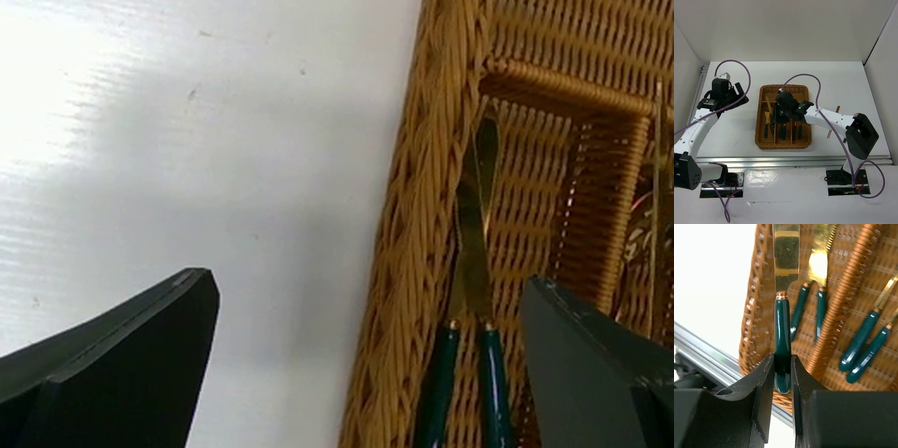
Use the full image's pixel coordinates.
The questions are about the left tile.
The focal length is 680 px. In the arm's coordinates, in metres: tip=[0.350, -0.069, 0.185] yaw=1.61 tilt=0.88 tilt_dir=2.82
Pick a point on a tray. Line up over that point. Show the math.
Tray: at (417, 189)
Going straight down, the gripper lands at: (231, 220)
Error right in the picture: about 0.068 m
Error up in the picture: about 0.015 m
Picture right, in the arm's axes = (cos(yaw), sin(yaw)) = (cos(1.61), sin(1.61)) = (-0.039, 0.999)
Picture up, in the arm's axes = (-sin(yaw), cos(yaw)) = (-0.999, -0.039)
Move = error right * picture right + error up * picture up = 0.068 * (-0.039, 0.999) + 0.015 * (-0.999, -0.039) = (-0.018, 0.067) m
Goal = tip + move = (0.350, -0.069) + (-0.018, 0.067) = (0.332, -0.002) m
Distance to move = sqrt((-0.018)^2 + 0.067^2) = 0.069 m
Lined up before moving (within 0.02 m)? 0.069 >= 0.02, so no
